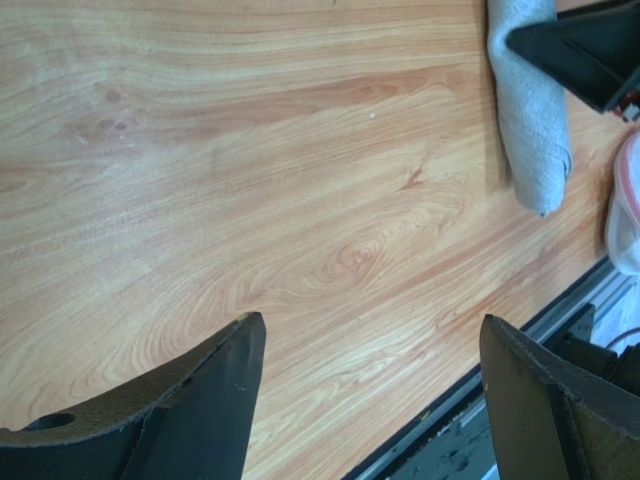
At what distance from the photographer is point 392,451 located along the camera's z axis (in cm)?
40.7

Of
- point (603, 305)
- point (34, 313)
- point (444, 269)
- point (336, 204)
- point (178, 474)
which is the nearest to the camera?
point (178, 474)

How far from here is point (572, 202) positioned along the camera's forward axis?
0.533 meters

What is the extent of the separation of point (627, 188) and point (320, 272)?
446 mm

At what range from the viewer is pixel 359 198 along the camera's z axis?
12.18 inches

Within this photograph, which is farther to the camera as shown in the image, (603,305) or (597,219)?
(603,305)

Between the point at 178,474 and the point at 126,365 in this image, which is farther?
the point at 126,365

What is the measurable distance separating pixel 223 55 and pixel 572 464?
0.212 m

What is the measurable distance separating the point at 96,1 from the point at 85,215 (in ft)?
0.257

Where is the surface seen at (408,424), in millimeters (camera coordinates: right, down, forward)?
(74, 154, 414)

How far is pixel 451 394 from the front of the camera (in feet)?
1.494

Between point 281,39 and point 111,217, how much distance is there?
0.371 feet

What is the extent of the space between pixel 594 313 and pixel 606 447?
675 mm

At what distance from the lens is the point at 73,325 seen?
8.52 inches

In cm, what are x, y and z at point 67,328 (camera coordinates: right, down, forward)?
(-10.1, 3.6, 21.6)

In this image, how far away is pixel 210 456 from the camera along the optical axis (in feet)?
0.325

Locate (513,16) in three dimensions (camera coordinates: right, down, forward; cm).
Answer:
(12.9, -14.9, 33.2)

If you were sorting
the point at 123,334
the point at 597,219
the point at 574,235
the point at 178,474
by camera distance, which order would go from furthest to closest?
the point at 597,219 > the point at 574,235 > the point at 123,334 > the point at 178,474

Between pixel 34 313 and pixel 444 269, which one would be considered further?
pixel 444 269

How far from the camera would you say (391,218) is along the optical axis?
0.335m

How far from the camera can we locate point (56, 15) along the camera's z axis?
189mm

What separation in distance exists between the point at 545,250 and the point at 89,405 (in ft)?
1.678

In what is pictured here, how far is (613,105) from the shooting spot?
32.1 centimetres
